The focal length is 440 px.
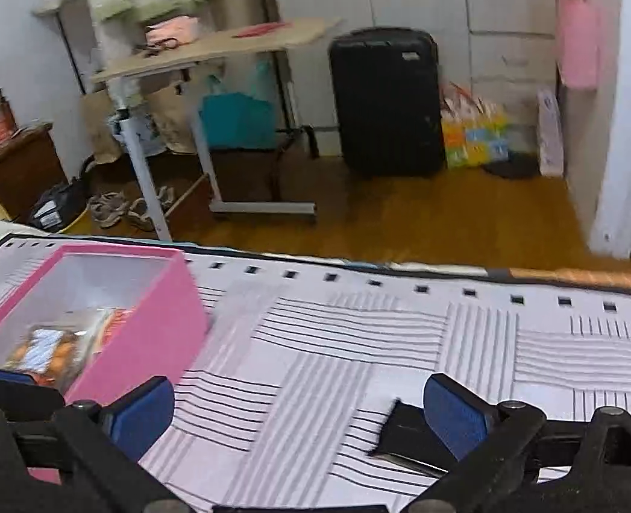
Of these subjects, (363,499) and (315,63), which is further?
(315,63)

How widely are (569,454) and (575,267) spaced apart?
1263 millimetres

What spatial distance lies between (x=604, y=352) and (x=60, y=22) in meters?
2.218

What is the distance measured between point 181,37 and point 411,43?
720 mm

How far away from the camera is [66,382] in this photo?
1.112 ft

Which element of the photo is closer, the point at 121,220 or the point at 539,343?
the point at 539,343

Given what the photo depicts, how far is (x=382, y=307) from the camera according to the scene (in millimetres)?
486

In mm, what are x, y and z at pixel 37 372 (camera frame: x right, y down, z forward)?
(-252, 103, 342)

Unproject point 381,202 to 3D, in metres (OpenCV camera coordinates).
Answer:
(0.224, -0.183, 1.517)

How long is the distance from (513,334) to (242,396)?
0.277m

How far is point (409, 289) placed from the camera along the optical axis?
506mm

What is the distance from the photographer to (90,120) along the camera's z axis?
5.769ft

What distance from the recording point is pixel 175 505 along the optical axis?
5.6 centimetres

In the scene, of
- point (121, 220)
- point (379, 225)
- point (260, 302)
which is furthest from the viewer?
point (121, 220)

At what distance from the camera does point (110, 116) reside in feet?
5.552

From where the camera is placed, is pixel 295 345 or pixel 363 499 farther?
pixel 295 345

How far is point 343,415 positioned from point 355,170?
4.508ft

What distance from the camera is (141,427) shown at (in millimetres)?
104

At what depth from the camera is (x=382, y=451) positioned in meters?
0.332

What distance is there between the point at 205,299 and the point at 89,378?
23.2 centimetres

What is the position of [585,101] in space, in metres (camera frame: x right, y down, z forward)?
(0.839, -0.491, 1.157)

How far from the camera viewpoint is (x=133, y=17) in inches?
50.83

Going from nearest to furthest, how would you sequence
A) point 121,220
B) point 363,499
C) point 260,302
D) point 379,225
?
point 363,499 < point 260,302 < point 379,225 < point 121,220
